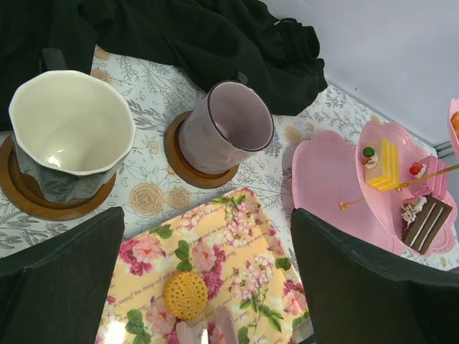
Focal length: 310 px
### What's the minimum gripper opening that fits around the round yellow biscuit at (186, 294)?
roughly 2 in

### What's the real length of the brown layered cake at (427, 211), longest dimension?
roughly 3 in

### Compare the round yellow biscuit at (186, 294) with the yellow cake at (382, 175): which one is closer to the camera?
the round yellow biscuit

